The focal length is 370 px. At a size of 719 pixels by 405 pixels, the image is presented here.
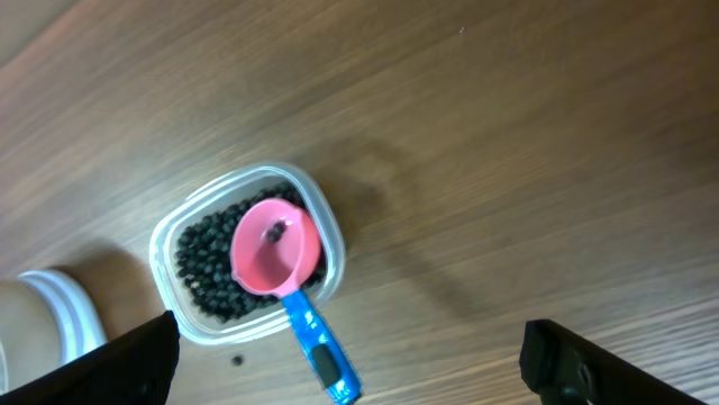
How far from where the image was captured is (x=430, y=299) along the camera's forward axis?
0.31m

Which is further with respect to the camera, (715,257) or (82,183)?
(82,183)

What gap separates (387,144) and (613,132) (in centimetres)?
17.0

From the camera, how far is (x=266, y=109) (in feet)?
1.13

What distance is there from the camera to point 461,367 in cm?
30.4

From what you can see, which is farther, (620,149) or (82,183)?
(82,183)

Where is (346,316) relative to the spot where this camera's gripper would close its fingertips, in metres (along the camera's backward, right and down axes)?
(-0.237, -0.008, 0.070)

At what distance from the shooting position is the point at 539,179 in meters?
0.28

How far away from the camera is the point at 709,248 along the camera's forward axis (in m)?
0.25

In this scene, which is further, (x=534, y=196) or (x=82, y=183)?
(x=82, y=183)

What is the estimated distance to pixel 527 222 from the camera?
0.28m

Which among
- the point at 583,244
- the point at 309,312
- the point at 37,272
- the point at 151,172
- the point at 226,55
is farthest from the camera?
the point at 37,272

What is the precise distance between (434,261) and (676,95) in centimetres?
20.9

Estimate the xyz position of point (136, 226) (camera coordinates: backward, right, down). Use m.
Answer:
(-0.399, -0.242, 0.027)

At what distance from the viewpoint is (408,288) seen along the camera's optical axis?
31.4 cm

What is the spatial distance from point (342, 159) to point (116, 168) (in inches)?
10.53

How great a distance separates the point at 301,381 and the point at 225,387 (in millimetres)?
89

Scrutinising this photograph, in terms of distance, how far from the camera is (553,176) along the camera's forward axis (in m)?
0.28

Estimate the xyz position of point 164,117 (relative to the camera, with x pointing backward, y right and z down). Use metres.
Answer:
(-0.382, -0.201, -0.089)

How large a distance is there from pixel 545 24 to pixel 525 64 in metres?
0.03

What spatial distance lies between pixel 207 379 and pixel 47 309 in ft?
0.61

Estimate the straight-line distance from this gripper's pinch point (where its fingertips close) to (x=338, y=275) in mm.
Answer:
165

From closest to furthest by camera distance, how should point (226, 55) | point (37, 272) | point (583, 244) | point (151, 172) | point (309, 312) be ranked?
point (309, 312), point (583, 244), point (226, 55), point (151, 172), point (37, 272)

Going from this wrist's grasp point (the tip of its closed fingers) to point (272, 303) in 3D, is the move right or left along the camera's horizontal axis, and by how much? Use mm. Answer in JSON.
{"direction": "left", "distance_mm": 70}

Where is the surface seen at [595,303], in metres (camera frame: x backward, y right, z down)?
(-0.273, 0.182, 0.077)

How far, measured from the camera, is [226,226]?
31.5 cm

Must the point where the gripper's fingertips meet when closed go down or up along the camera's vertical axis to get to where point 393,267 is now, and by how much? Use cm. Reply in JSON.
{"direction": "down", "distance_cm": 2.2}
